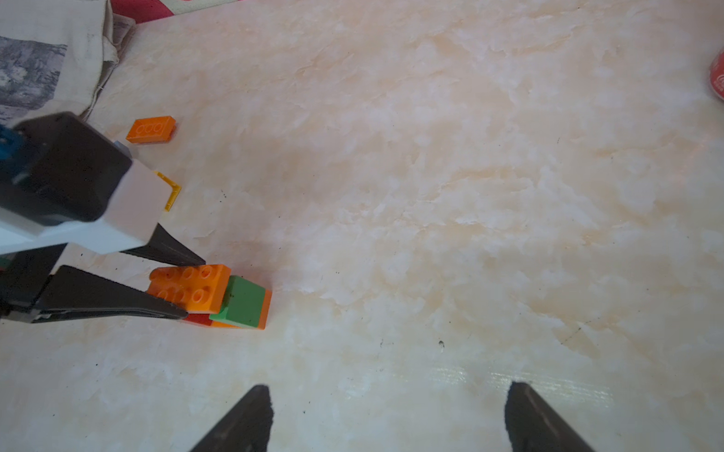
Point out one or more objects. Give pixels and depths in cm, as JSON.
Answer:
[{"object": "green brick", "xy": [244, 301], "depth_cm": 25.6}]

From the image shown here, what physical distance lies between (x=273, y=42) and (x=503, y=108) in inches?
13.69

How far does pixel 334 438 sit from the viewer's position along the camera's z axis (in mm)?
224

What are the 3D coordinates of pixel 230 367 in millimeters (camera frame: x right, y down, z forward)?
(-110, 113, 274)

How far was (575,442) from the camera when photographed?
69 mm

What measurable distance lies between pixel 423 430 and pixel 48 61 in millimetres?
740

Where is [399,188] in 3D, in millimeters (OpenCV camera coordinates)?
(37, -34, 295)

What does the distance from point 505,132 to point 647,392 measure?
0.21m

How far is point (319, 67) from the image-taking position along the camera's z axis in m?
0.41

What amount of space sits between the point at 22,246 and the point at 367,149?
25.1cm

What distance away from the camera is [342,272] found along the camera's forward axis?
0.28 metres

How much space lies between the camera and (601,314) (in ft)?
0.66

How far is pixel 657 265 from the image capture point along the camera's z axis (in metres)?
0.20

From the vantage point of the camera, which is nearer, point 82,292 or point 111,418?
point 82,292

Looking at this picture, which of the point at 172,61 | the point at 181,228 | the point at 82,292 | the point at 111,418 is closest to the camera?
the point at 82,292

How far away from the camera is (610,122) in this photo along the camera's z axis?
254 millimetres

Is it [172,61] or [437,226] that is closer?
[437,226]

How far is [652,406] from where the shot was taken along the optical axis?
0.569 ft
